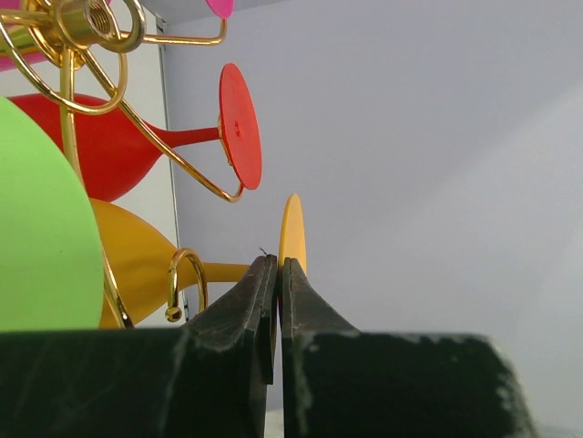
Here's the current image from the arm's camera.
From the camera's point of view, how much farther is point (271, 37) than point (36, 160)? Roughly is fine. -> ~73 centimeters.
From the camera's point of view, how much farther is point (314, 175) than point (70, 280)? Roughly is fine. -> ~72 centimeters.
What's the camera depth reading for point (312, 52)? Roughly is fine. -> ~79 centimeters.
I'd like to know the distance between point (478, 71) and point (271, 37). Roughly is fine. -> ~45 centimeters.
